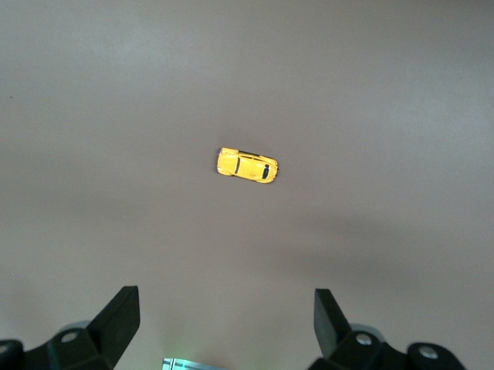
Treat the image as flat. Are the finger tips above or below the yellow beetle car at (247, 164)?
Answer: below
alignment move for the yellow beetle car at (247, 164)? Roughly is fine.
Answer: right: 12 millimeters and up: 56 millimeters
